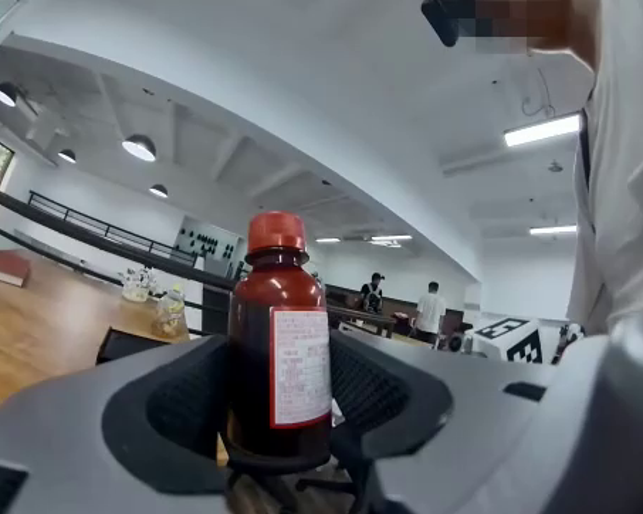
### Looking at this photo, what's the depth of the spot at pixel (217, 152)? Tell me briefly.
In camera coordinates, the spot at pixel (217, 152) has a depth of 4541 millimeters.

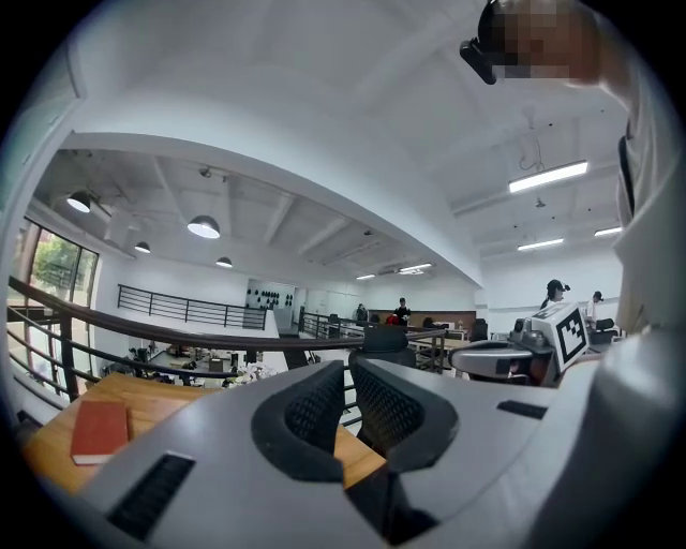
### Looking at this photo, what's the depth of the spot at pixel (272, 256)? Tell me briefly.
In camera coordinates, the spot at pixel (272, 256) has a depth of 6248 millimeters.

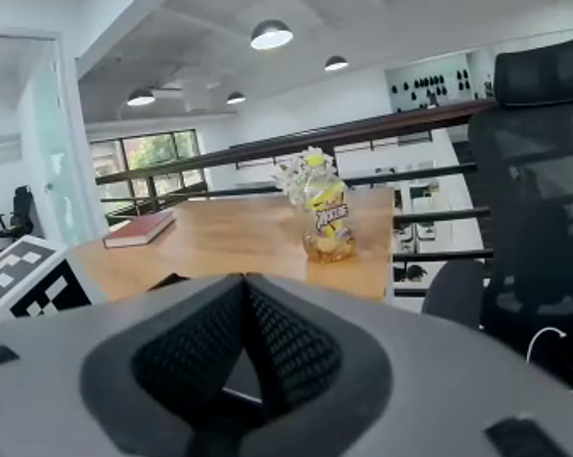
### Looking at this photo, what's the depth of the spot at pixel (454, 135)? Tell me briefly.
In camera coordinates, the spot at pixel (454, 135) has a depth of 5326 millimeters.

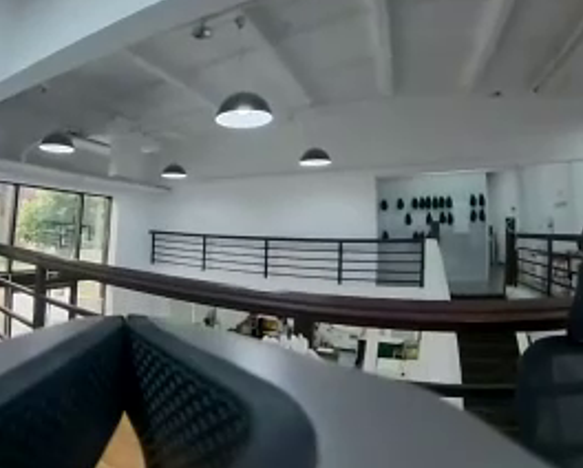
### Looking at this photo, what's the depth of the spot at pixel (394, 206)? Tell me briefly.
In camera coordinates, the spot at pixel (394, 206) has a depth of 7422 millimeters.

